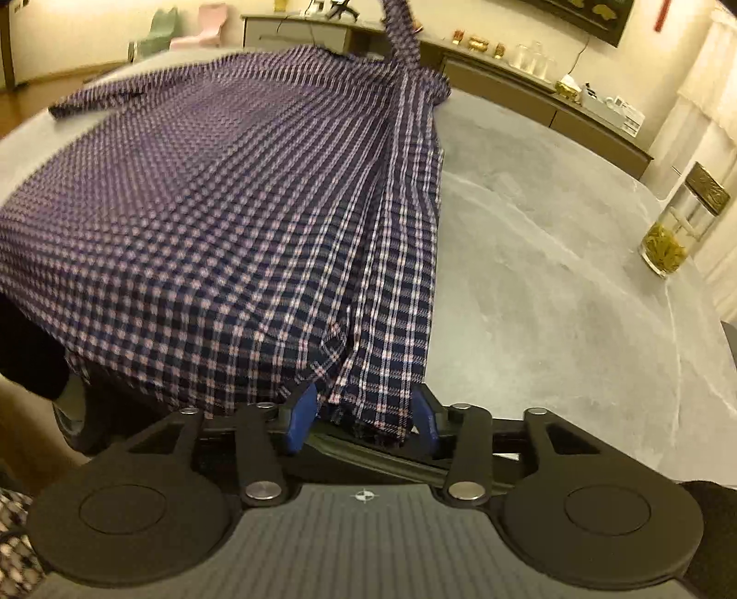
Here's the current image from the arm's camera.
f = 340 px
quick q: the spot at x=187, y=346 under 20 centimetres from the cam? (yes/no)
Yes
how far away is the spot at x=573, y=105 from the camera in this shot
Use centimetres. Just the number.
124
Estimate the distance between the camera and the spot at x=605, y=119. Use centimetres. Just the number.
131
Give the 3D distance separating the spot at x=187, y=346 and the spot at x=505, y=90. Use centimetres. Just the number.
173
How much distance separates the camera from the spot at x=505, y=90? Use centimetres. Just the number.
129
